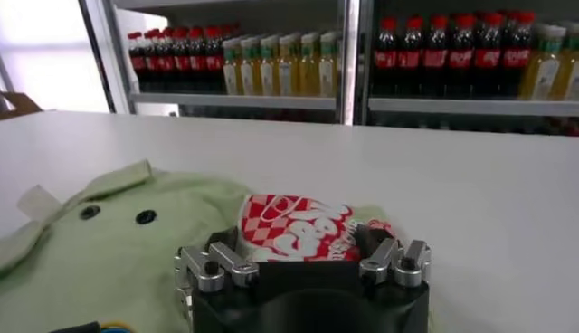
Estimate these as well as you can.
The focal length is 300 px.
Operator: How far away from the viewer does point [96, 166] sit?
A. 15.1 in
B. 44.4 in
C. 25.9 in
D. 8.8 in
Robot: A
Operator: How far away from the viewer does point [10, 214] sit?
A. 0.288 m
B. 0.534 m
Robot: A
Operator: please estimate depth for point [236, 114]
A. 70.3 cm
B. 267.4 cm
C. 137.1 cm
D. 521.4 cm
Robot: C
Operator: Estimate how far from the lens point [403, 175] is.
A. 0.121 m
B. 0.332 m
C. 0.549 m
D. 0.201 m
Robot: B
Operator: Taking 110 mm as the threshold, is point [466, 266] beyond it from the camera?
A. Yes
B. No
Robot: A
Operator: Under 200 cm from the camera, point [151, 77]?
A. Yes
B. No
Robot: A
